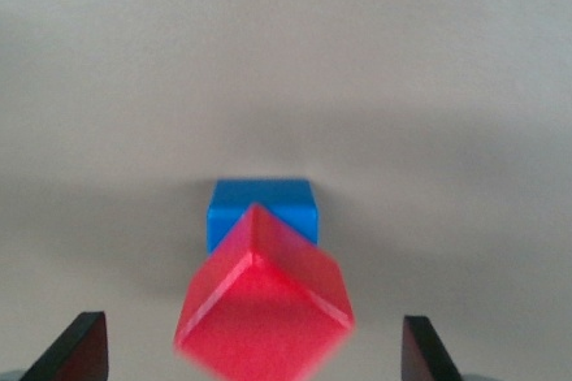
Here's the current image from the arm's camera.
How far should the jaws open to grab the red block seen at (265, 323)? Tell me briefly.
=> Around 6.3 cm, I'd say.
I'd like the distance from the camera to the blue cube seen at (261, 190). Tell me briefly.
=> Close to 25.1 cm.
